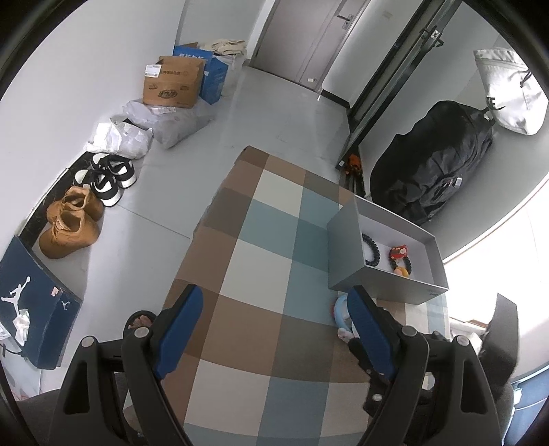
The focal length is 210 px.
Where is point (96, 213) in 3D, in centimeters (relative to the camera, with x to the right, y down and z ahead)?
(-58.6, -6.7, 51.7)

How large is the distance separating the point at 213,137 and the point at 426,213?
95.8cm

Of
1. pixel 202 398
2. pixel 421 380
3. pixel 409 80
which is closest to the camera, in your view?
pixel 421 380

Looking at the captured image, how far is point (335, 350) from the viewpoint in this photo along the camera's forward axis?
18.9 centimetres

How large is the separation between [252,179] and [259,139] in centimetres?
89.5

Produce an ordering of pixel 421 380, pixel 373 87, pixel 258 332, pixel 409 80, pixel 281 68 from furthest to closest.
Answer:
pixel 281 68, pixel 373 87, pixel 409 80, pixel 258 332, pixel 421 380

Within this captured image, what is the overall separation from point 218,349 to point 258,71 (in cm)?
251.0

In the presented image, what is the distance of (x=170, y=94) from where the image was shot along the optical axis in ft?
2.37

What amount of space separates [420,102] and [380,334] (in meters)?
1.13

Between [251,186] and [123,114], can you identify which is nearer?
[251,186]

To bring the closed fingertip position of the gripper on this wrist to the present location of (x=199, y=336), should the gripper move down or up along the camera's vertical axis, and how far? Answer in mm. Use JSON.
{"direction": "down", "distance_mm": 51}

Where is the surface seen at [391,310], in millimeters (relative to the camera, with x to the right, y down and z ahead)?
(159, 104, 241)

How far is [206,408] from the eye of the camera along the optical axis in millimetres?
122

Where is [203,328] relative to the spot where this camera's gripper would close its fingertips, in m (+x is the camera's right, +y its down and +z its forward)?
(-0.059, 0.046, 0.030)

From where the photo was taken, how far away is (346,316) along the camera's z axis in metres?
0.21

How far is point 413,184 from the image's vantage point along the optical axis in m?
0.46

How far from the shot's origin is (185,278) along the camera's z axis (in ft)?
0.58

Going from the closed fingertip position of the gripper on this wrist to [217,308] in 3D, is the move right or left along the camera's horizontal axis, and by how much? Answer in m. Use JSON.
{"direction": "left", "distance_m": 0.050}

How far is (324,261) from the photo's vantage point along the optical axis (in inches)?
9.68

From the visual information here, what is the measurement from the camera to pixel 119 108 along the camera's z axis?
0.64 metres

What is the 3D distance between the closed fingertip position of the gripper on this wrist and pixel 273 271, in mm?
84

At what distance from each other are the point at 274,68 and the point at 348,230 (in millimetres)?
2430

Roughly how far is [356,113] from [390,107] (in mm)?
900

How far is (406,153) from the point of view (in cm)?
49.2

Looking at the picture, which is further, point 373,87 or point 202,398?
point 373,87

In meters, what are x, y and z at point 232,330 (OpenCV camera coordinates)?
(-0.036, 0.084, 0.169)
